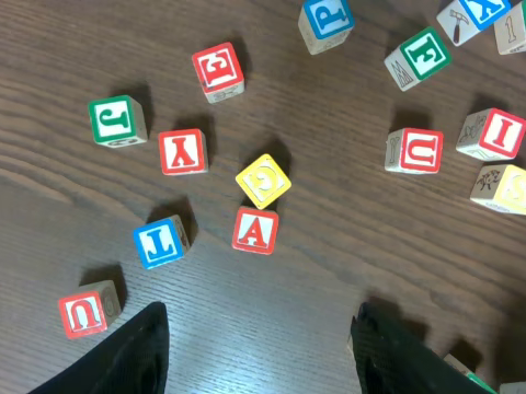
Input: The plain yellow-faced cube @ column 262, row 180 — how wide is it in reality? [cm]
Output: 3.1
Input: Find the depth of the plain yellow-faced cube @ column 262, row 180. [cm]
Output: 25.6
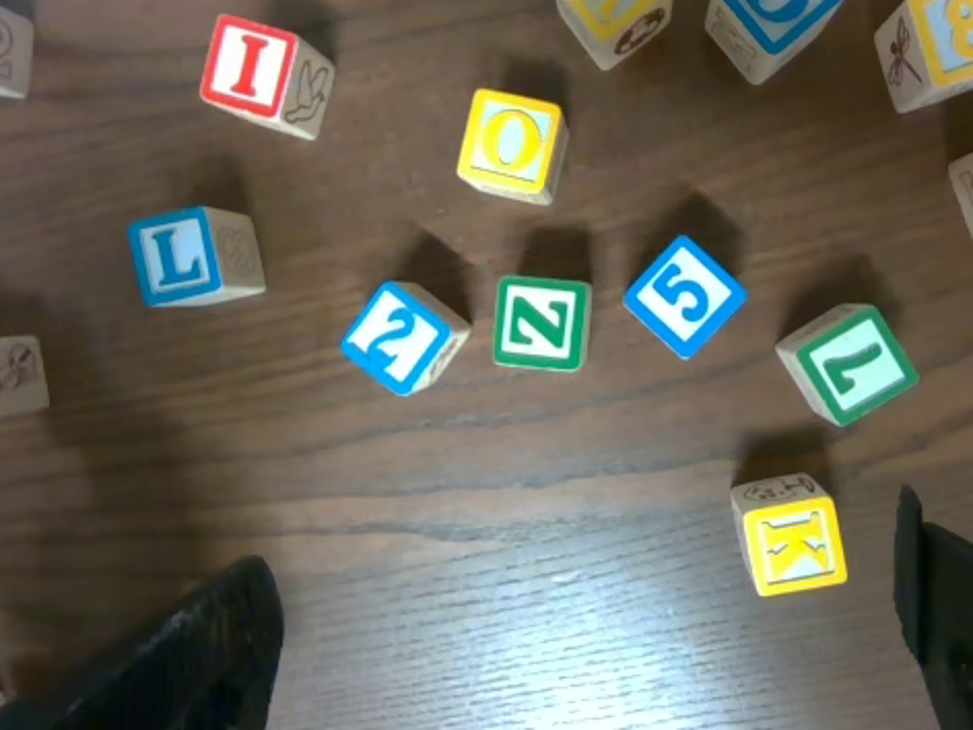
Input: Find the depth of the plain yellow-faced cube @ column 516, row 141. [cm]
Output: 21.9
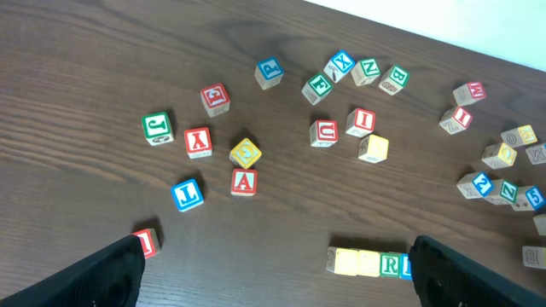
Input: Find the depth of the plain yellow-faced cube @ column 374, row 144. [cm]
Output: 39.5
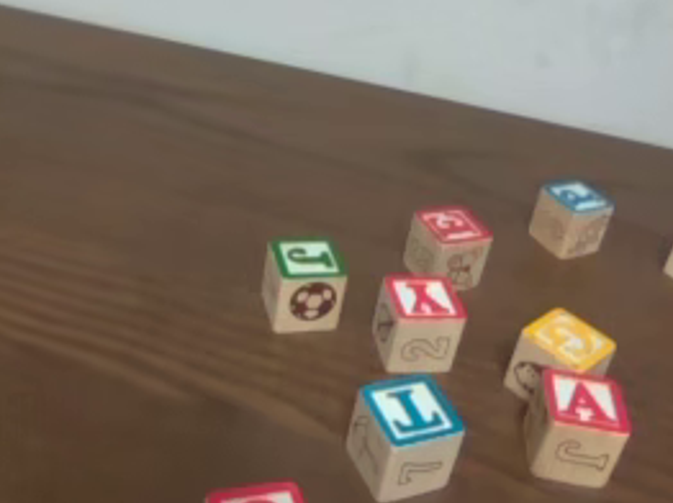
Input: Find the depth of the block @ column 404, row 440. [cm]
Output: 28.9
